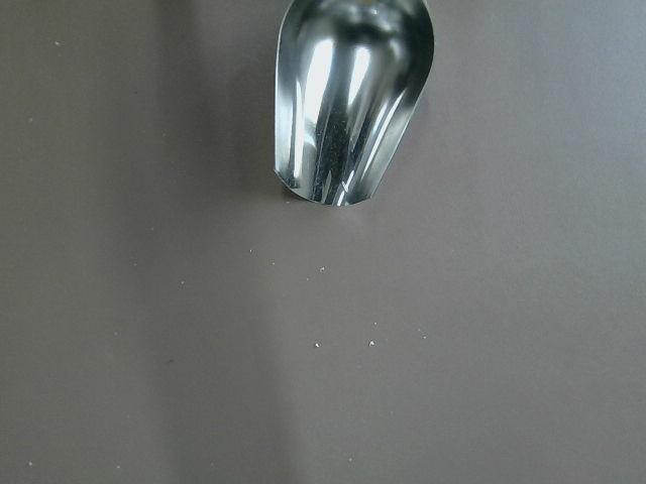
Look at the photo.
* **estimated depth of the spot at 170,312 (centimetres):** 34.0
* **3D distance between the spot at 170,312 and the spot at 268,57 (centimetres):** 19.6
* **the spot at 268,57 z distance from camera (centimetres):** 33.0
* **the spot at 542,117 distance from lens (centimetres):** 32.8
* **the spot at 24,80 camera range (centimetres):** 33.3
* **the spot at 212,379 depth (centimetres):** 34.2
